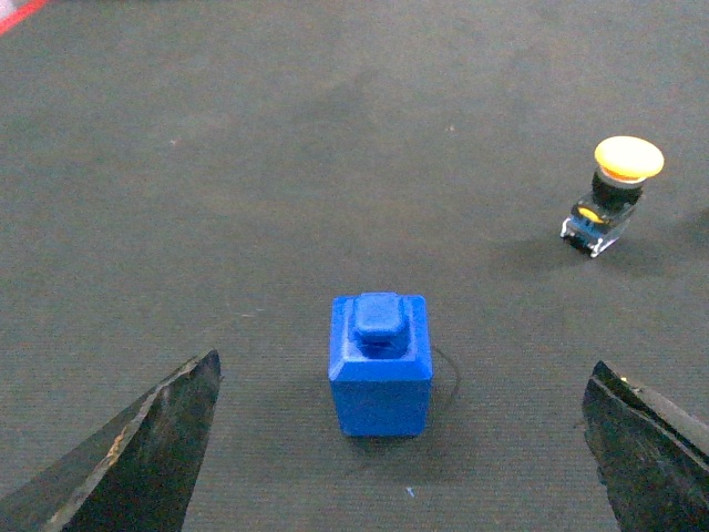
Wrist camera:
I want the one farther from the camera, the spot at pixel 546,28 or the spot at pixel 211,108.
1: the spot at pixel 211,108
2: the spot at pixel 546,28
2: the spot at pixel 546,28

From the camera's viewpoint, is the spot at pixel 660,484 closer in than the spot at pixel 218,279?
1: No
2: Yes
2: Yes

Figure out whether the spot at pixel 408,52 or the spot at pixel 314,491 is nearer the camera.
1: the spot at pixel 408,52
2: the spot at pixel 314,491
2: the spot at pixel 314,491

If I'm looking through this camera, how far away is the spot at pixel 468,57?
1: 38.9 cm
2: 25.9 cm
3: 58.4 cm
3: 58.4 cm

How far does the spot at pixel 218,279 sit from the spot at pixel 408,52?
1: 85.1 cm
2: 22.5 cm
3: 165.7 cm
4: 43.7 cm
4: 43.7 cm

How long would a straight line from the spot at pixel 314,491 to the spot at pixel 468,57 be?
1: 55.7 cm
2: 35.4 cm
3: 22.5 cm
1: 55.7 cm

How far off is the spot at pixel 211,108 from the spot at pixel 546,28?
1: 272.6 cm
2: 48.8 cm
3: 153.7 cm
4: 86.6 cm
2: 48.8 cm

